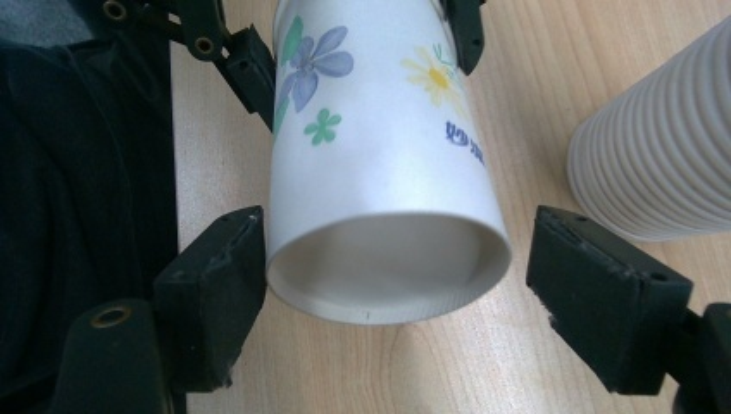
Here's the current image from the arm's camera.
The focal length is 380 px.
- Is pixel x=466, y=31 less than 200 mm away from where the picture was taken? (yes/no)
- Yes
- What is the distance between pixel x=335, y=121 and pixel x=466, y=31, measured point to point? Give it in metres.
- About 0.063 m
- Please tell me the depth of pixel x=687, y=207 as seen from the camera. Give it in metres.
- About 0.134 m
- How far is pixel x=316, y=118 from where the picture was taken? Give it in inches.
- About 3.3 in
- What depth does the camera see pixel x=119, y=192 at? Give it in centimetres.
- About 23.9 cm
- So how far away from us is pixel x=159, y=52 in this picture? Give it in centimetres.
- About 29.8 cm
